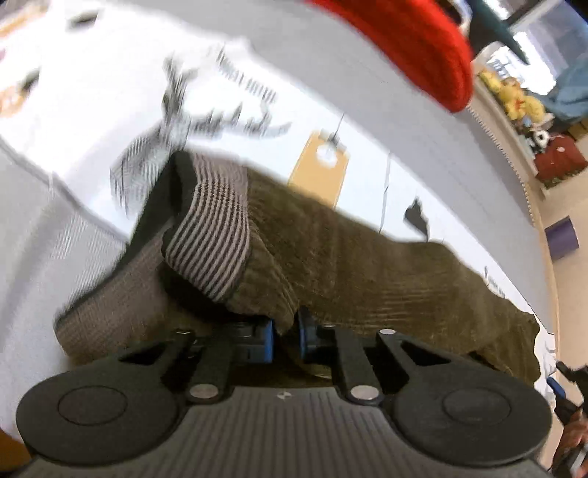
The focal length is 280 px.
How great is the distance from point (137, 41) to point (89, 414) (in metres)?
0.41

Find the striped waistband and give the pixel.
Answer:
(217, 235)

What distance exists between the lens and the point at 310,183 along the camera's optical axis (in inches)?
11.81

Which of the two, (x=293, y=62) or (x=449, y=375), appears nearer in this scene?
(x=449, y=375)

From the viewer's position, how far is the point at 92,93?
19.9 centimetres

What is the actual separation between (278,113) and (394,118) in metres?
0.29

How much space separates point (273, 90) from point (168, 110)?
0.525 ft

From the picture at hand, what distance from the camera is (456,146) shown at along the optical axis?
62.9 cm

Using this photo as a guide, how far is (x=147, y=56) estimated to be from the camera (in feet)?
0.81

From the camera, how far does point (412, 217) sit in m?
0.38

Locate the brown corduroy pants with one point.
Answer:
(367, 264)

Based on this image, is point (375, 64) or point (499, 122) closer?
point (375, 64)

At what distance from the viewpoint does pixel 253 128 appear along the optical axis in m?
0.29

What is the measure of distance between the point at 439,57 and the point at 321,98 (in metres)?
0.49

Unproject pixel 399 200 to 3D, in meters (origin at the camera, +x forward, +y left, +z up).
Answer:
(0.376, -0.163, 0.071)

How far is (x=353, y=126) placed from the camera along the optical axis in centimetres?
39.0

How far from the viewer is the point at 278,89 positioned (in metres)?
0.34

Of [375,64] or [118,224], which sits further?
[375,64]

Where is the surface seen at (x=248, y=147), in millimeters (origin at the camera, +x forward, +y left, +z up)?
(276, 42, 107)
